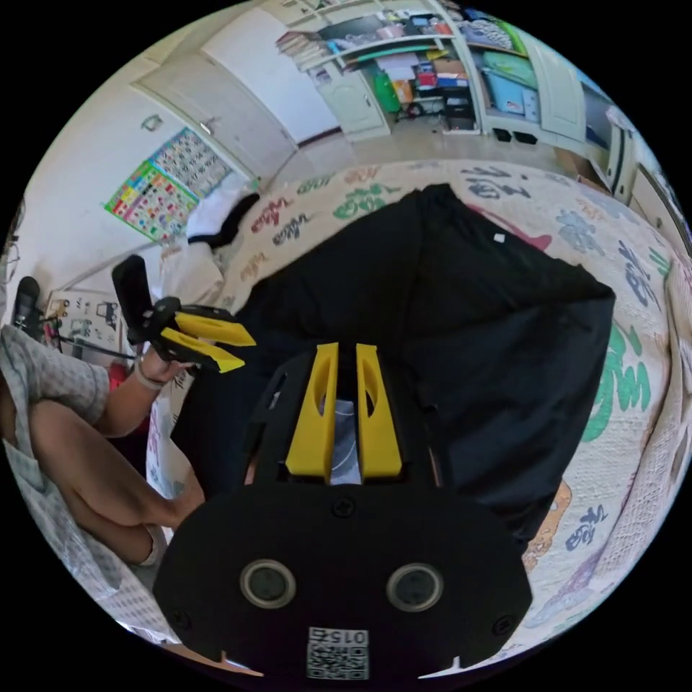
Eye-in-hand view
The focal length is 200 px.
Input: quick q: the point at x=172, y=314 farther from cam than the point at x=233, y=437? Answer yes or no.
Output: No.
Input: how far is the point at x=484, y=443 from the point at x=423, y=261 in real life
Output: 7.8 inches.
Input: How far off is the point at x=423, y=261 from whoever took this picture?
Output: 8.2 inches.
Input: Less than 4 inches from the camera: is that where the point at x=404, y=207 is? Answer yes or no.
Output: No.
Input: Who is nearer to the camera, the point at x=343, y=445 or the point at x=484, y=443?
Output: The point at x=484, y=443.
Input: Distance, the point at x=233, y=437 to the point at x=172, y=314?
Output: 7.5 inches.
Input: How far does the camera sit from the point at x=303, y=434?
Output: 2.7 inches.
